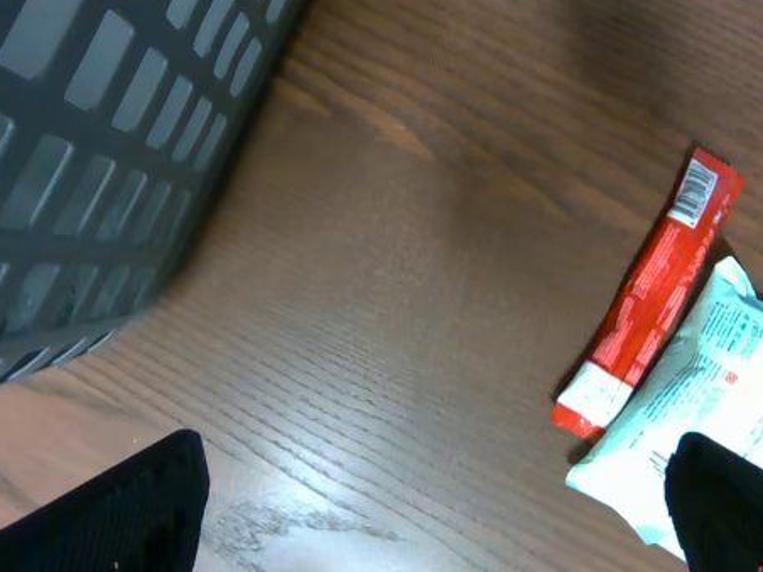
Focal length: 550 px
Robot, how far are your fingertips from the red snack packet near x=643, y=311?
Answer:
That's about 202 millimetres.
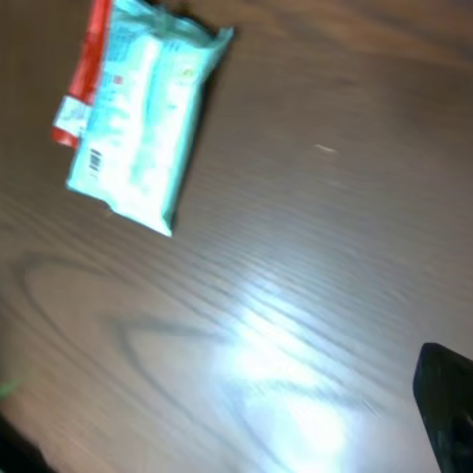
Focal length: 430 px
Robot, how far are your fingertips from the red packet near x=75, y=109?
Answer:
That's about 247 millimetres.
